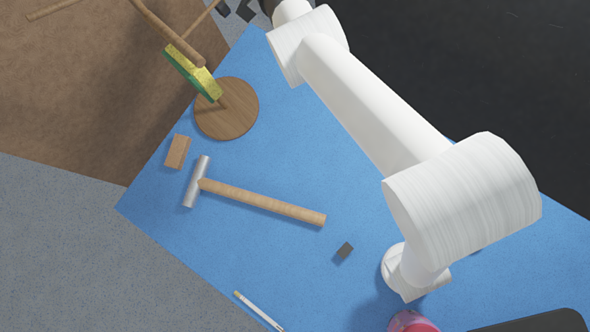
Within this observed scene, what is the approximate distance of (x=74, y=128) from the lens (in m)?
0.89

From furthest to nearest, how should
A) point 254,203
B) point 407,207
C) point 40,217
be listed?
point 40,217 > point 254,203 > point 407,207

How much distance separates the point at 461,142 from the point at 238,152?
607 mm

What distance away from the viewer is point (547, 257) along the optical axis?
0.73 meters

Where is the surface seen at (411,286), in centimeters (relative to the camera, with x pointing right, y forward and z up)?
(17.8, 61.2, -18.4)

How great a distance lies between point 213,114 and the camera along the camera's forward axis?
0.86 meters

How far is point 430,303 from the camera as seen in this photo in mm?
742

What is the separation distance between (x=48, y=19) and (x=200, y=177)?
1.262 ft

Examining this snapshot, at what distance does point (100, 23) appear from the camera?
0.79 meters

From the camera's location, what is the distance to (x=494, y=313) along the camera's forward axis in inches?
28.55

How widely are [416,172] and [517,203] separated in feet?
0.21

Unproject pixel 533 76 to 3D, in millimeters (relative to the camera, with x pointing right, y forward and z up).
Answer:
(519, 870, 195)

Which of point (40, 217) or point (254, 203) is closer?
point (254, 203)

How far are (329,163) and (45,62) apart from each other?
22.32 inches

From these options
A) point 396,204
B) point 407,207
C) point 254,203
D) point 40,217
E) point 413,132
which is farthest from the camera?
point 40,217

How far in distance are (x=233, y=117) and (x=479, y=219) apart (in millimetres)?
659

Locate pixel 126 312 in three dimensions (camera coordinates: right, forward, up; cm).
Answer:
(-64.0, 151.5, -55.5)

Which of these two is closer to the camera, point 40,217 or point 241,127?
point 241,127

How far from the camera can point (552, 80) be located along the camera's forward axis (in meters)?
0.84

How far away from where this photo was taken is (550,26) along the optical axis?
0.72 metres

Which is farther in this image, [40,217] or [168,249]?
[40,217]

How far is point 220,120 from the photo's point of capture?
2.798 ft

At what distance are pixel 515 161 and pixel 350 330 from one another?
1.915ft
